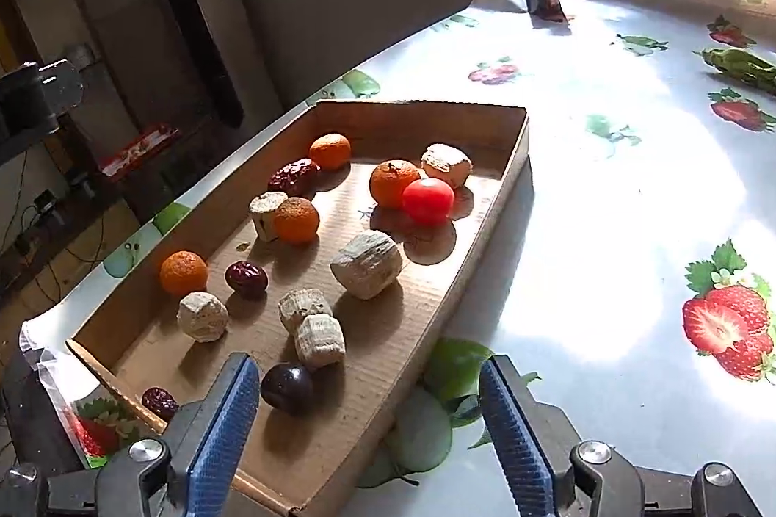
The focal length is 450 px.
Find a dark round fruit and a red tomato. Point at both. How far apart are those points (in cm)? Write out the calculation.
Dark round fruit: pixel (285, 388), depth ≈ 19.9 cm
Red tomato: pixel (429, 199), depth ≈ 27.3 cm
Gap across the image ≈ 12.0 cm
Depth gap = 27.3 - 19.9 = 7.4 cm
Straight-line distance = √(gap across the image² + depth gap²) = √(12.0² + 7.4²) = 14.1 cm
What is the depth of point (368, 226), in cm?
30.1
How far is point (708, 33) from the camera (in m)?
0.437
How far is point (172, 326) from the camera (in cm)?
27.9
